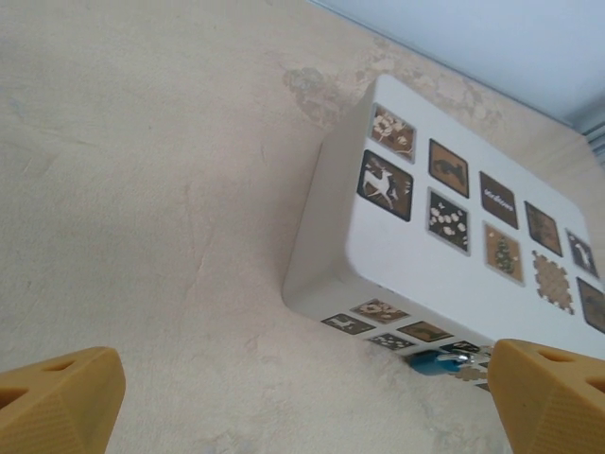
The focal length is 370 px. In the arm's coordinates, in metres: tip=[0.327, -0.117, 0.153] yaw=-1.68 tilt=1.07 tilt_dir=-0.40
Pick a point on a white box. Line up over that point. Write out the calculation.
White box: at (408, 183)
Spot straight below the gripper: (180, 403)
Offset right in the picture ≈ 0.103 m
Offset up in the picture ≈ 0.127 m
Picture right, in the arm's axes = (cos(yaw), sin(yaw)) = (cos(-1.68), sin(-1.68)) = (-0.109, -0.994)
Picture up, in the arm's axes = (-sin(yaw), cos(yaw)) = (0.994, -0.109)
Move = offset right * picture right + offset up * picture up = 0.103 * (-0.109, -0.994) + 0.127 * (0.994, -0.109) = (0.115, -0.116) m
Goal = tip + move = (0.327, -0.117) + (0.115, -0.116) = (0.442, -0.233) m
Length of the move = sqrt(0.115^2 + (-0.116)^2) = 0.163 m
Already lined up (within 0.02 m)? 0.163 >= 0.02, so no
